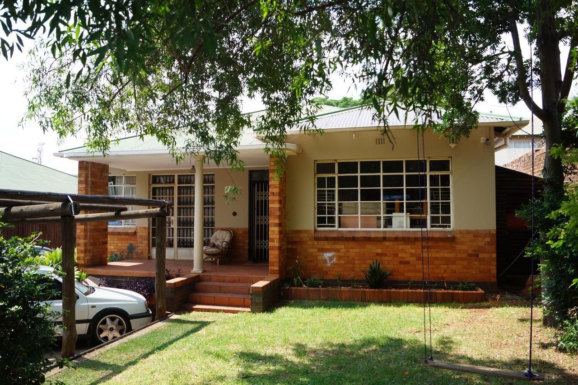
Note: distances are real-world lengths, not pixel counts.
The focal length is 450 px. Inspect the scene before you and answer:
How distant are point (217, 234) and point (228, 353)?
6.78 metres

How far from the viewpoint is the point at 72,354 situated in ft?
21.7

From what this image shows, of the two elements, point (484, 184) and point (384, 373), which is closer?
point (384, 373)

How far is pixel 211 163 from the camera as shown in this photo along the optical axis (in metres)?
13.0

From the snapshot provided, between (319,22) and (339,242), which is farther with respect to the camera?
(339,242)

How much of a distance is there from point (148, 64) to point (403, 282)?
708 centimetres

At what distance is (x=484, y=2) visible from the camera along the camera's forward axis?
7852mm

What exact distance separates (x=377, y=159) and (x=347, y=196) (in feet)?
3.76

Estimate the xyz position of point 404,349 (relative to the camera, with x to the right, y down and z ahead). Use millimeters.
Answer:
(1698, 2316, 6645)

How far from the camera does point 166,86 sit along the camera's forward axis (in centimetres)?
812

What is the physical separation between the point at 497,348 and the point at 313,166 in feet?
19.0

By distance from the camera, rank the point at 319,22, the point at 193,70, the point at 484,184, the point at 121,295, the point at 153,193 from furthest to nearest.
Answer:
1. the point at 153,193
2. the point at 484,184
3. the point at 121,295
4. the point at 193,70
5. the point at 319,22

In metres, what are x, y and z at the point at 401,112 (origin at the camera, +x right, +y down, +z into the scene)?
(2.84, -2.03, 11.41)

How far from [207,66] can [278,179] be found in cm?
323

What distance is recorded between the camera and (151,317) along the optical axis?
9047 mm

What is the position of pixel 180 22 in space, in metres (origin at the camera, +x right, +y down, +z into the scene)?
(-0.81, -1.26, 3.35)

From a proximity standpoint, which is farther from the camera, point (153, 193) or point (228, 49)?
point (153, 193)

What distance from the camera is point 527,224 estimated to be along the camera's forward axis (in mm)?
7719

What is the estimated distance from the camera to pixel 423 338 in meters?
7.30

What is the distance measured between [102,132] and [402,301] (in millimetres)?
6875

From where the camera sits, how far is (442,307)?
363 inches

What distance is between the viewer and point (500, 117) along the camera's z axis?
1006cm

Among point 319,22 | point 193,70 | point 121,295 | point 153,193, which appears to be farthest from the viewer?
point 153,193
